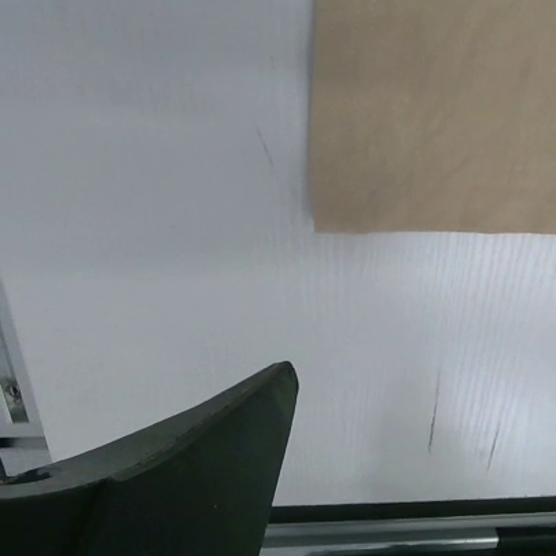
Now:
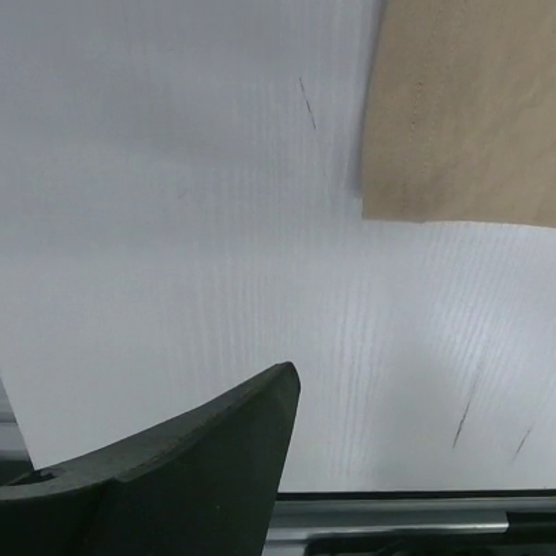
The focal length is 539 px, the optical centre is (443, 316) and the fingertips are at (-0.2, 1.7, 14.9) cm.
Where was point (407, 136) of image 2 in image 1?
[342, 165]
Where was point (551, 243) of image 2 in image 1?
[479, 247]
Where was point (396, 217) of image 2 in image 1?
[342, 230]
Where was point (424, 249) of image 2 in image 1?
[372, 258]
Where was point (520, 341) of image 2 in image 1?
[470, 342]
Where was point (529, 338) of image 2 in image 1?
[477, 339]
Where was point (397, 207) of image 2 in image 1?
[343, 223]
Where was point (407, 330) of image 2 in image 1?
[369, 336]
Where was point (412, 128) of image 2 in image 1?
[346, 158]
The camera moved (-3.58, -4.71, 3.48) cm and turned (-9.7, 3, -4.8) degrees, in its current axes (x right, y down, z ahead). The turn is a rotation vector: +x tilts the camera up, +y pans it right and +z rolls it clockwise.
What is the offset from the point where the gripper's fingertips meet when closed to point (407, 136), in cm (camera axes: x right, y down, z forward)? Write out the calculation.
In image 1: (342, 165)
Lens distortion: small
Corrected for the turn = (342, 165) rotated by (9.7, -3, 4.8) degrees = (323, 48)
Disparity in y = 48 - 136 = -88 px
Pixels from centre = 48 - 316 = -268 px
Depth = (focal length * move down - pixels from centre * move ahead) / disparity = (539 * (-4.71) - (-268) * 3.48) / (-88) = (-2538.69 - (-932.64)) / (-88) = -1606.05 / (-88) = 18.3 cm
Right of the camera = (x - centre x) * depth / focal length = (407 - 443) * 18.3 / 539 = -1.2 cm
Down from the camera = (y - centre y) * depth / focal length = (136 - 316) * 18.3 / 539 = -6.1 cm
Offset = (right, down, depth) - fingertips = (-1.2, -6.1, 18.3) - (-0.2, 1.7, 14.9) = (-1.0, -7.8, 3.4) cm
If I closed now, would that point be between the fingertips? no
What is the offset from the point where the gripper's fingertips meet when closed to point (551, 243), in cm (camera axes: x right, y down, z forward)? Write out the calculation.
In image 1: (479, 247)
Lens distortion: small
Corrected for the turn = (479, 247) rotated by (9.7, -3, 4.8) degrees = (461, 154)
Disparity in x = 461 - 551 = -90 px
Pixels from centre = 461 - 443 = 18 px
Depth = (focal length * move right - pixels from centre * move ahead) / disparity = (539 * (-3.58) - 18 * 3.48) / (-90) = (-1929.62 - 62.64) / (-90) = -1992.26 / (-90) = 22.1 cm
Right of the camera = (x - centre x) * depth / focal length = (551 - 443) * 22.1 / 539 = 4.4 cm
Down from the camera = (y - centre y) * depth / focal length = (243 - 316) * 22.1 / 539 = -3.0 cm
Offset = (right, down, depth) - fingertips = (4.4, -3.0, 22.1) - (-0.2, 1.7, 14.9) = (4.6, -4.7, 7.2) cm
If I closed now, would that point be between the fingertips? no
